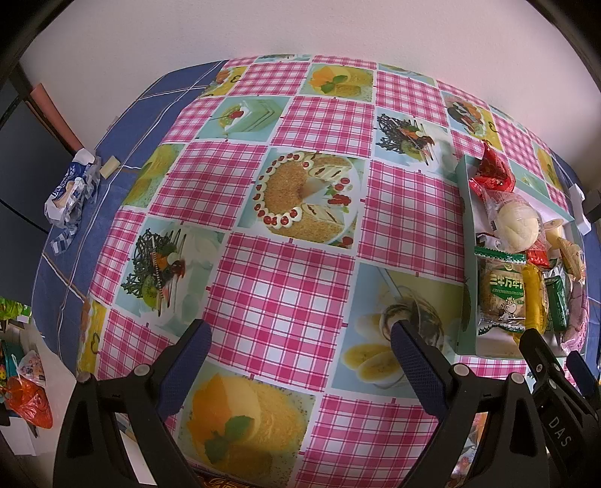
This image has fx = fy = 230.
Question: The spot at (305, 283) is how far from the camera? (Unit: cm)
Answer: Approx. 20.2 centimeters

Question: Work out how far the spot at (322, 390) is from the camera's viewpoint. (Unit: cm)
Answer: Approx. 16.9 centimeters

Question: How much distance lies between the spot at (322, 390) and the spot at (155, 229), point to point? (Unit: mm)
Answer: Approx. 245 millimeters

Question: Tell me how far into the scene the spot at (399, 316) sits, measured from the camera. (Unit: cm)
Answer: Approx. 18.6 centimeters

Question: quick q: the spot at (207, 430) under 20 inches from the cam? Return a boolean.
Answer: True

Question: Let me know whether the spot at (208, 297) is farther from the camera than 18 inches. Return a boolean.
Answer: False

